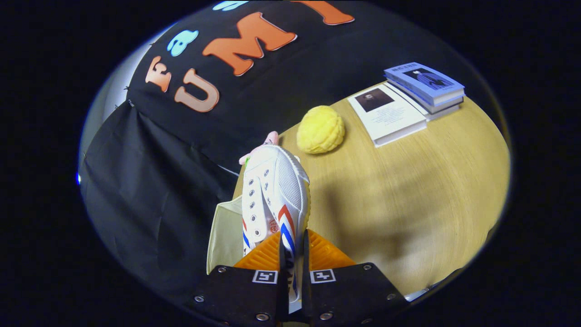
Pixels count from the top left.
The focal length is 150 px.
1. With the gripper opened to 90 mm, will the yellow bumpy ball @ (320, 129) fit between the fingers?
Nope.
